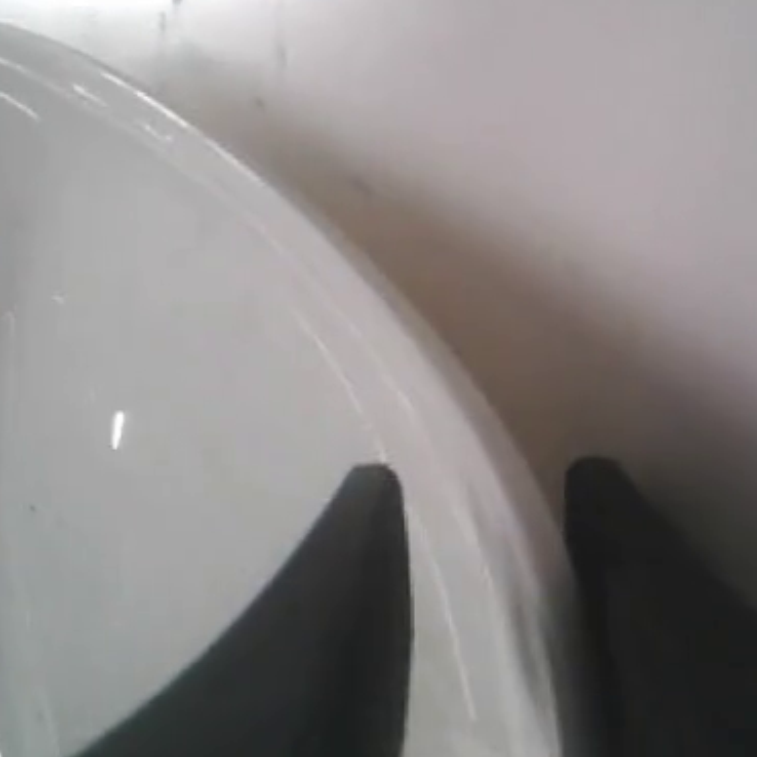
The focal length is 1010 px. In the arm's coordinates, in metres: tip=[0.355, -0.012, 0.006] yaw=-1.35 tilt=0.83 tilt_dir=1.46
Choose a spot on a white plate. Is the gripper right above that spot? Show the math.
White plate: at (158, 362)
Where the gripper would land: (478, 581)
Gap right in the picture ≈ -0.074 m
Gap up in the picture ≈ 0.018 m
Picture right, in the arm's axes = (cos(yaw), sin(yaw)) = (cos(-1.35), sin(-1.35)) = (0.219, -0.976)
Picture up, in the arm's axes = (-sin(yaw), cos(yaw)) = (0.976, 0.219)
Move = gap right * picture right + gap up * picture up = -0.074 * (0.219, -0.976) + 0.018 * (0.976, 0.219) = (0.001, 0.076) m
Target = tip + move = (0.355, -0.012) + (0.001, 0.076) = (0.356, 0.064) m
Distance to move = sqrt(0.001^2 + 0.076^2) = 0.076 m
Lined up (within 0.02 m)? 0.076 >= 0.02, so no
